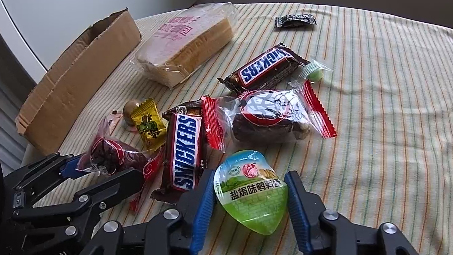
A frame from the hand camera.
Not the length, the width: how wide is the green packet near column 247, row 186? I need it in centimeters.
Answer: about 3.5 cm
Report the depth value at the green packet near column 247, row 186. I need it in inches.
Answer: about 4.3 in
